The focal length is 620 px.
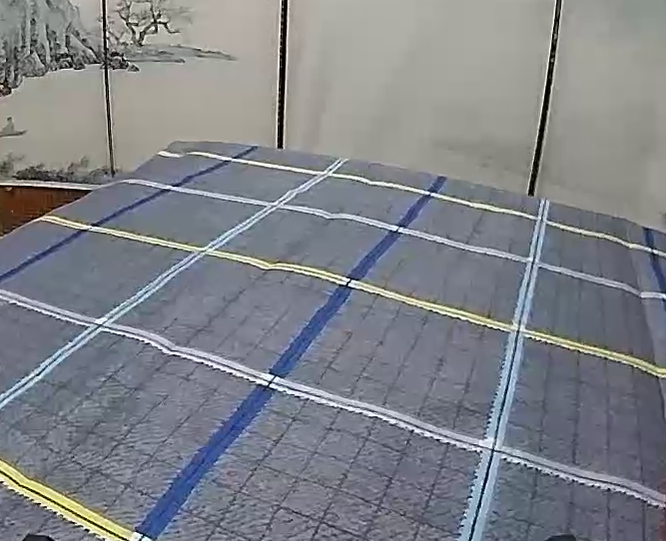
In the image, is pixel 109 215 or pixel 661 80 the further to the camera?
pixel 661 80

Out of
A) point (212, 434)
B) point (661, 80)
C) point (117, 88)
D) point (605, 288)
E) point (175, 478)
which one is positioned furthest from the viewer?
point (117, 88)

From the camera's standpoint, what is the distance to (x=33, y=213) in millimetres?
1558

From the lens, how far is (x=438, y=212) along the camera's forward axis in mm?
504

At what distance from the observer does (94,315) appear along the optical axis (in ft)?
1.037

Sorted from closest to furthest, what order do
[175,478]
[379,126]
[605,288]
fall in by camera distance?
[175,478]
[605,288]
[379,126]

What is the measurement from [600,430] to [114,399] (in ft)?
0.720

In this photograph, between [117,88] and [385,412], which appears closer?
[385,412]

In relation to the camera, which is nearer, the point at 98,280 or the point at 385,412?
the point at 385,412

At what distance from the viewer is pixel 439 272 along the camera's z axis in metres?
0.393

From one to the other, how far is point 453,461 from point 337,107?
98.7 cm

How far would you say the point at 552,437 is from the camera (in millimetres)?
249

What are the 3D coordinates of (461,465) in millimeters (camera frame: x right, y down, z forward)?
(52, 76, 230)

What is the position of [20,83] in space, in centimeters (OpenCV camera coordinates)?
(-79.9, -52.0, 141.4)

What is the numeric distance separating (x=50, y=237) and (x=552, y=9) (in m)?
0.878

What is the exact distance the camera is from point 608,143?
977mm

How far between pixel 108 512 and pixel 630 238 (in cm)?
48.3

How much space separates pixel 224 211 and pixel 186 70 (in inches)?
34.87

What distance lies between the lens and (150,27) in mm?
1239

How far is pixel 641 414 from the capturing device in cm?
26.8

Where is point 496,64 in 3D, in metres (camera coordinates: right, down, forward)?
(0.283, -0.365, 1.004)

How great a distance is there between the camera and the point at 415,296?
36.1 cm

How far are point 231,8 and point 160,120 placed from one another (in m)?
0.313
